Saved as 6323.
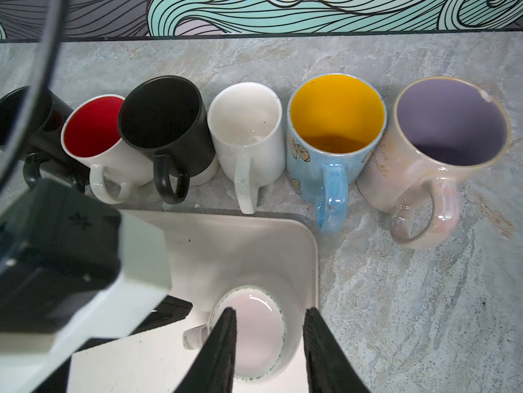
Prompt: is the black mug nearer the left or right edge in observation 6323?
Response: left

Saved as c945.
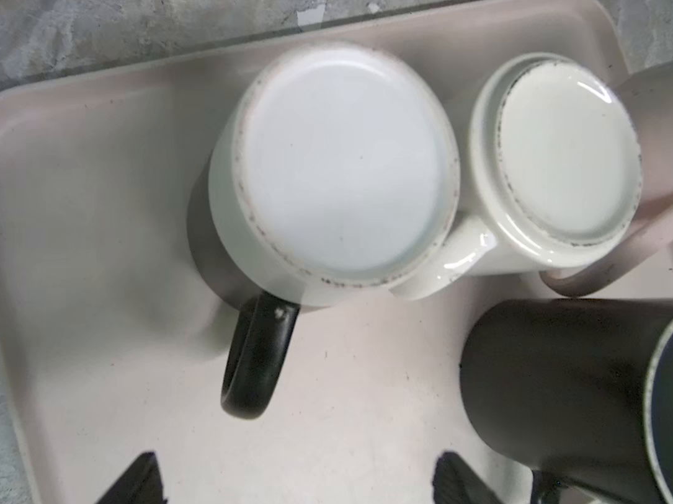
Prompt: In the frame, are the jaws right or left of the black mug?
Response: left

